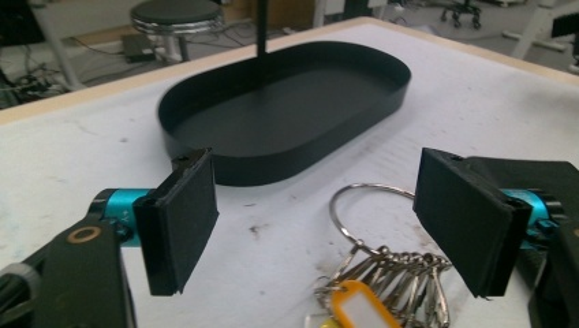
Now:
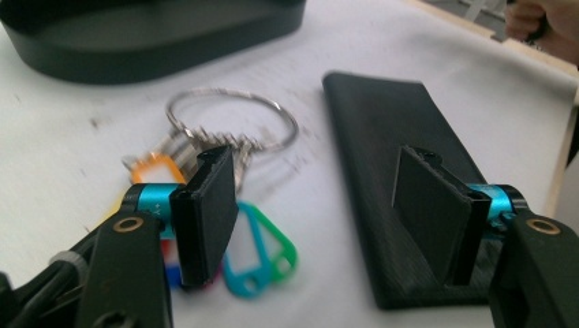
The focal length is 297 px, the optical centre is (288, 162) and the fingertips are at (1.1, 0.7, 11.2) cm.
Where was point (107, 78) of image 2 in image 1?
[255, 180]
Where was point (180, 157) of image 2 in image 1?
[373, 281]
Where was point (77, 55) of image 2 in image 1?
[234, 162]
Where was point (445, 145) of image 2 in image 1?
out of view
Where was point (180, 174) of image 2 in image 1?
[382, 305]
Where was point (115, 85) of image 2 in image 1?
[260, 185]
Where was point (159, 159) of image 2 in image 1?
[353, 286]
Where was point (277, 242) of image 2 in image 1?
out of view
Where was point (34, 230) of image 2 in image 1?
out of view
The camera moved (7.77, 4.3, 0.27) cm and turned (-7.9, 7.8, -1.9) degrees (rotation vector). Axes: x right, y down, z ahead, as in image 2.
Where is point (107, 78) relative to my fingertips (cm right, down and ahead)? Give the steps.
Match in image 1: (255, 180)
Lens distortion: small
With the camera's turn undone = (255, 180) rotated by (7.9, -7.8, 1.9) degrees = (213, 137)
Parallax in x = 213 - 107 = 106 px
Pixels from centre = 213 - 288 = -75 px
Depth = (focal length * move right - pixels from centre * move ahead) / parallax = (297 * 7.77 - (-75) * 0.27) / 106 = (2307.69 - (-20.25)) / 106 = 2327.94 / 106 = 22.0 cm
Right of the camera: about -13.6 cm
Down from the camera: about -6.3 cm
From the fingertips = (right, down, depth) - fingertips = (-13.6, -6.3, 22.0) - (1.1, 0.7, 11.2) = (-14.7, -7.0, 10.8) cm
Between the fingers? no
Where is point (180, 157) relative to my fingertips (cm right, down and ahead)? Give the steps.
Match in image 1: (373, 281)
Lens distortion: small
With the camera's turn undone = (373, 281) rotated by (7.9, -7.8, 1.9) degrees = (325, 235)
Parallax in x = 325 - 180 = 145 px
Pixels from centre = 325 - 288 = 37 px
Depth = (focal length * move right - pixels from centre * move ahead) / parallax = (297 * 7.77 - 37 * 0.27) / 145 = (2307.69 - 9.99) / 145 = 2297.7 / 145 = 15.8 cm
Right of the camera = (x - centre x) * depth / focal length = (180 - 288) * 15.8 / 297 = -5.7 cm
Down from the camera = (y - centre y) * depth / focal length = (157 - 162) * 15.8 / 297 = -0.3 cm
From the fingertips = (right, down, depth) - fingertips = (-5.7, -0.3, 15.8) - (1.1, 0.7, 11.2) = (-6.8, -1.0, 4.6) cm
Between the fingers? no
